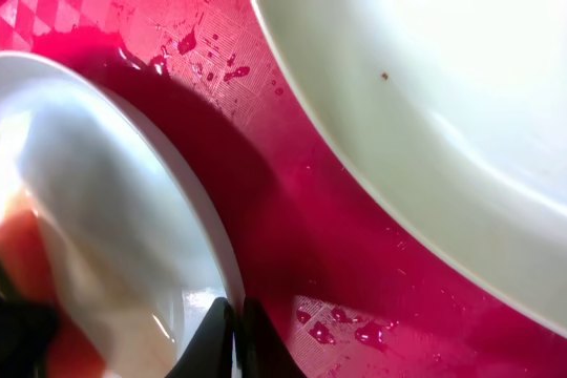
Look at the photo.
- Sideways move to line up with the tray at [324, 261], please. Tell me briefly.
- That's 25 mm right.
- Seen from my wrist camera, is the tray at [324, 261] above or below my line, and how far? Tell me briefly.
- Approximately 12 mm up.
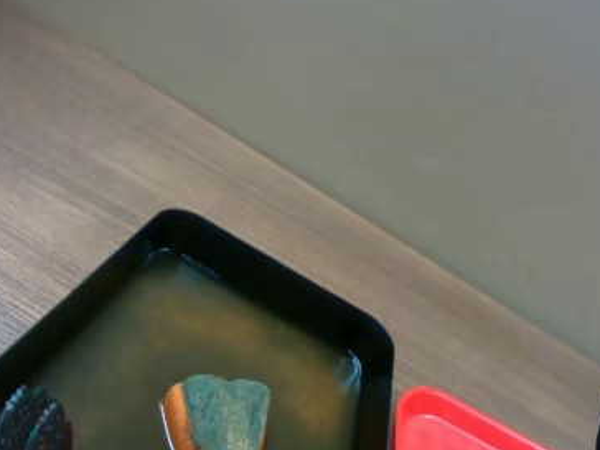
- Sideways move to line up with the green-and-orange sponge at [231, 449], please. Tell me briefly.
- That's 47 mm left.
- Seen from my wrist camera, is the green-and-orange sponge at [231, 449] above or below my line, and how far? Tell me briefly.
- Approximately 128 mm down.
